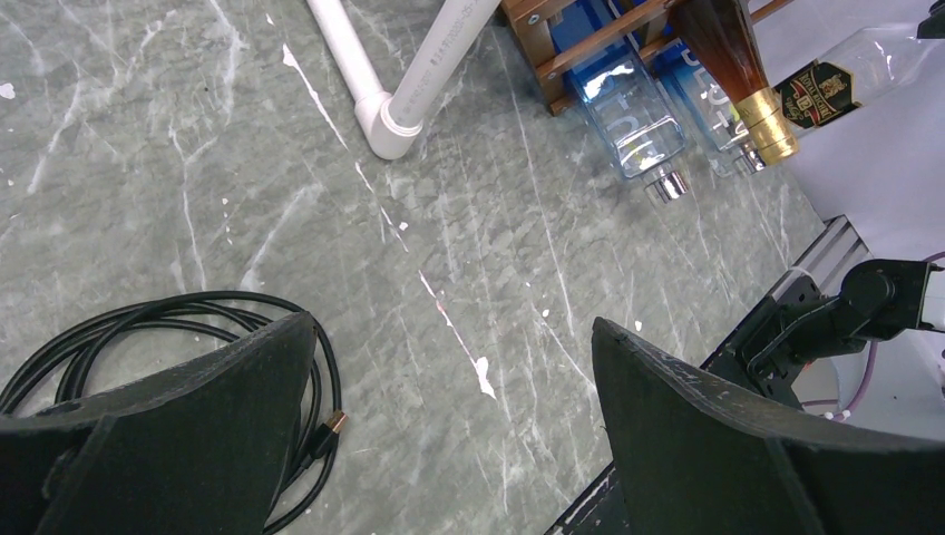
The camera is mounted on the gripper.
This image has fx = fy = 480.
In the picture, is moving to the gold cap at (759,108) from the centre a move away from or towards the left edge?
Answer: Away from
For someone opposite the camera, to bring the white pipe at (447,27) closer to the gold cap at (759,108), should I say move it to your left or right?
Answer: Left
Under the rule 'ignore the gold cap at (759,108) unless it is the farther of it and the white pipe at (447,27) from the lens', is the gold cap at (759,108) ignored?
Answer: No
